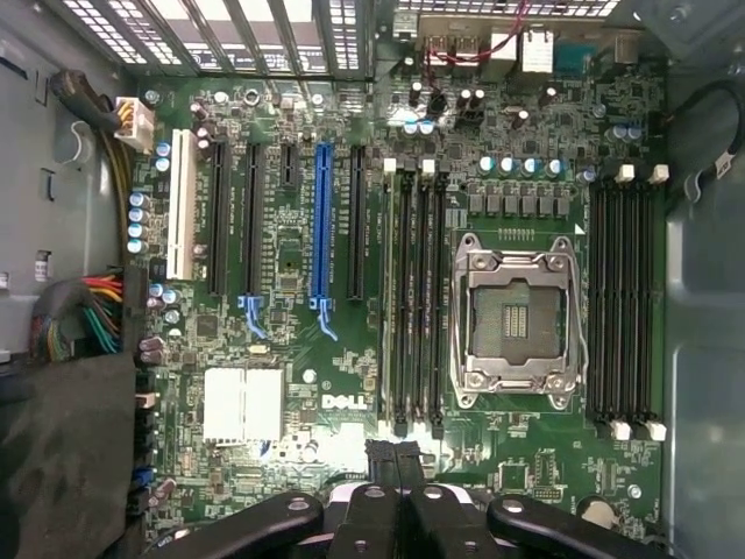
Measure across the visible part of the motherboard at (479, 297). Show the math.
Physical size ≈ 30.4 cm
Edges: (151, 294), (662, 299)
Size in the image = sqrt((662 - 151)^2 + (299 - 294)^2) = 511 px
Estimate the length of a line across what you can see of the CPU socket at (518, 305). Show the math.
Physical size ≈ 8.3 cm
Edges: (516, 393), (520, 252)
Size in the image = sqrt((520 - 516)^2 + (393 - 252)^2) = 141 px
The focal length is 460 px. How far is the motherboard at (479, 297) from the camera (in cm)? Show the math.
Distance from the camera = focal length * physical size / size in the image = 460 * 30.4 / 511 = 27.4 cm
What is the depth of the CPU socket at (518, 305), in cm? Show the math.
Distance from the camera = focal length * physical size / size in the image = 460 * 8.3 / 141 = 27.1 cm
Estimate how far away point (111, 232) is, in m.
0.266
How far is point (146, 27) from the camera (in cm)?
22.7
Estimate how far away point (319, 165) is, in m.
0.267
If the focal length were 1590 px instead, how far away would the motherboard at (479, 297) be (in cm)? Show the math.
Distance from the camera = focal length * physical size / size in the image = 1590 * 30.4 / 511 = 94.6 cm
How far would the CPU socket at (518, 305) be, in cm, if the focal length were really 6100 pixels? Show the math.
Distance from the camera = focal length * physical size / size in the image = 6100 * 8.3 / 141 = 359.1 cm
